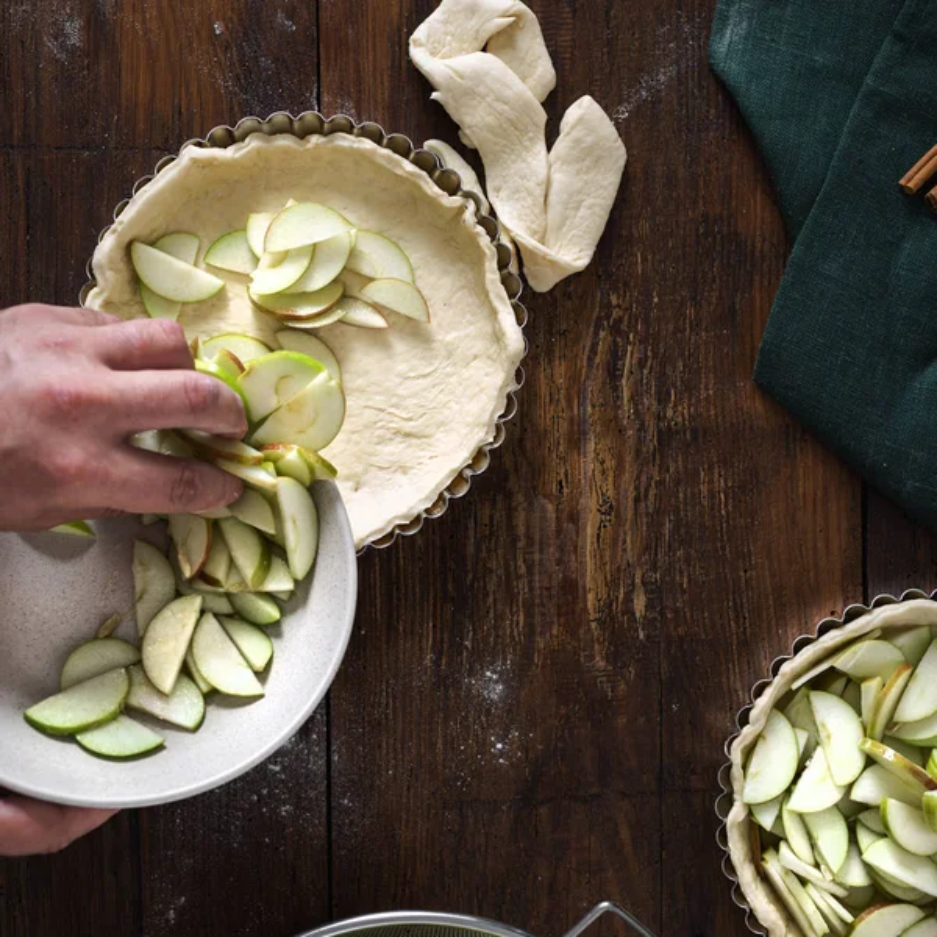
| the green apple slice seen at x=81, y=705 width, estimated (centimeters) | 2.3 |
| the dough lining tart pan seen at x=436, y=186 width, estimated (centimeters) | 23.5 |
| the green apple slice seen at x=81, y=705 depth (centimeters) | 80.6 |
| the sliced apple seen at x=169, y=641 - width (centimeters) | 2.4 |
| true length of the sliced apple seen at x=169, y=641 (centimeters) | 5.1 |
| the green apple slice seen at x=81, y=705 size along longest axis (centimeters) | 5.4 |
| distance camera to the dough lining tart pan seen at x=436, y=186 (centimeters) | 90.6 |
